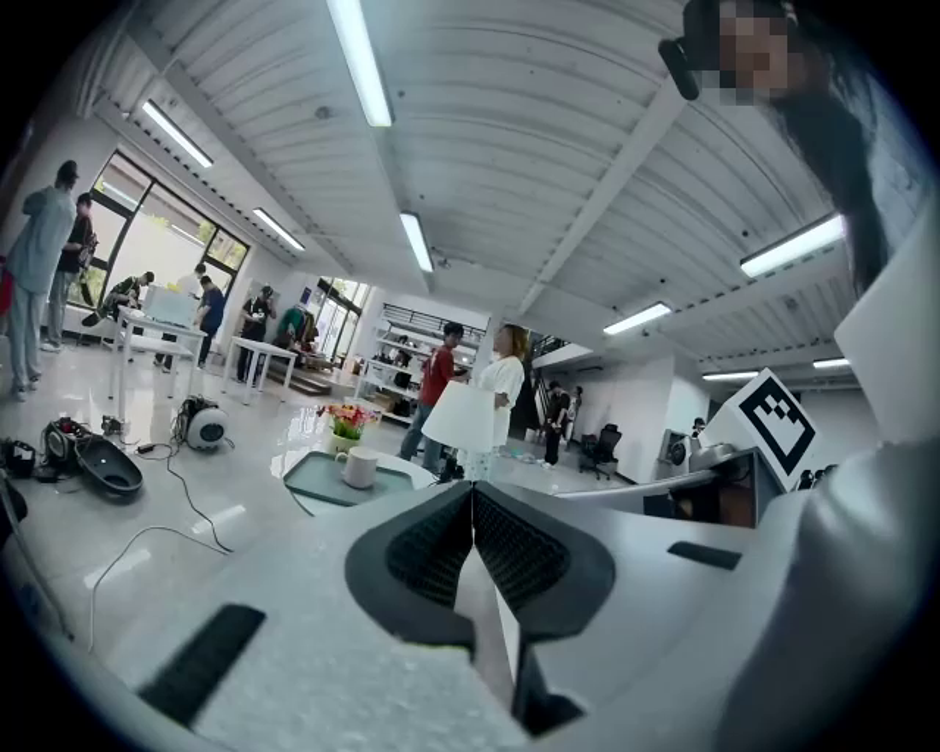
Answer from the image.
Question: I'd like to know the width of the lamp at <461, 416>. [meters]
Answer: Around 0.167 m

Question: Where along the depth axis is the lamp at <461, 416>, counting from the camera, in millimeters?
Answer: Around 590 mm

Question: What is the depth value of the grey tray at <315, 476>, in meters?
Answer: Around 0.487 m

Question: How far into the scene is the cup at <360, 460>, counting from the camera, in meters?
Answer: Around 0.516 m

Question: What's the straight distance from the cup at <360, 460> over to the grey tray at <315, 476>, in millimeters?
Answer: Around 141 mm

